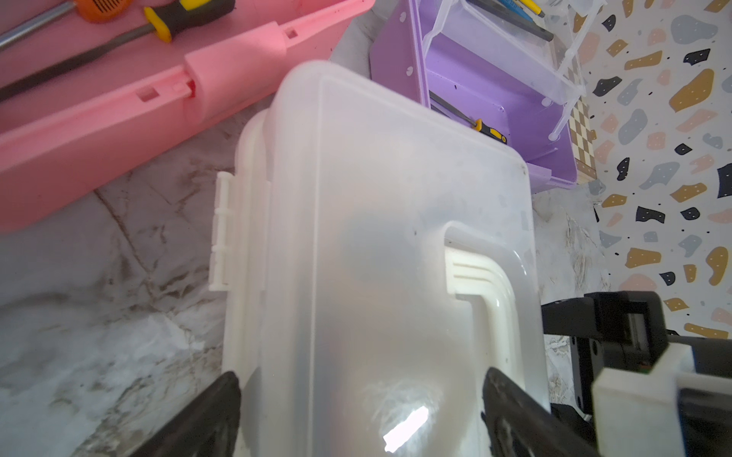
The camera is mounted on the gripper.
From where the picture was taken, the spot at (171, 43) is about 17 cm away.
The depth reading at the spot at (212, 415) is 8 cm.
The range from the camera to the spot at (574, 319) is 15 cm.
